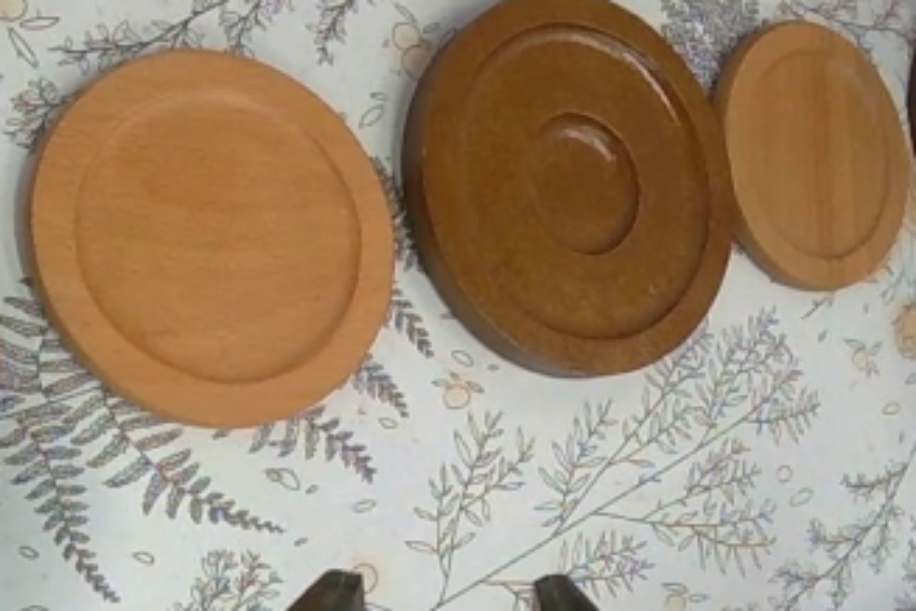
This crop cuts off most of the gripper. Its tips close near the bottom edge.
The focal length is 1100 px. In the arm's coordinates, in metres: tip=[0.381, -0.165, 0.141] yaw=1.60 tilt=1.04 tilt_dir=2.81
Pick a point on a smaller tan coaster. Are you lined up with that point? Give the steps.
Smaller tan coaster: at (813, 133)
Spot straight below the gripper: (168, 559)
Offset right in the picture ~ 0.209 m
Offset up in the picture ~ 0.139 m
Picture right, in the arm's axes = (cos(yaw), sin(yaw)) = (cos(1.60), sin(1.60)) = (-0.029, 1.000)
Picture up, in the arm's axes = (-sin(yaw), cos(yaw)) = (-1.000, -0.029)
Move = offset right * picture right + offset up * picture up = 0.209 * (-0.029, 1.000) + 0.139 * (-1.000, -0.029) = (-0.145, 0.205) m
Goal = tip + move = (0.381, -0.165) + (-0.145, 0.205) = (0.236, 0.040) m
Distance to move = sqrt((-0.145)**2 + 0.205**2) = 0.251 m
Lined up (within 0.02 m)? 0.251 >= 0.02, so no
